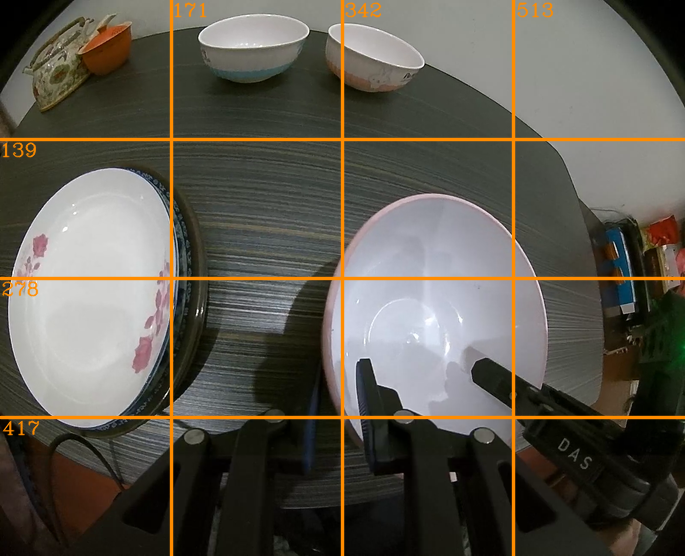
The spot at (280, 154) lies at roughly eighteen centimetres from the camera.
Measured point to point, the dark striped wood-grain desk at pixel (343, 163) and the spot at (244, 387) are eighteen centimetres apart.
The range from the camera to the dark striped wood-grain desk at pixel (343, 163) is twenty centimetres.
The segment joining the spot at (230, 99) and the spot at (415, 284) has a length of twenty-three centimetres.
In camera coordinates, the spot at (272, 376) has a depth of fifteen centimetres.
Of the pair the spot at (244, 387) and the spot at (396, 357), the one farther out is the spot at (396, 357).
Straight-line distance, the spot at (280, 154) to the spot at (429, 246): thirteen centimetres.
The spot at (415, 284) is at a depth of eighteen centimetres.
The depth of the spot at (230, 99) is eighteen centimetres.
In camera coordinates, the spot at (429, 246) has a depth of sixteen centimetres.
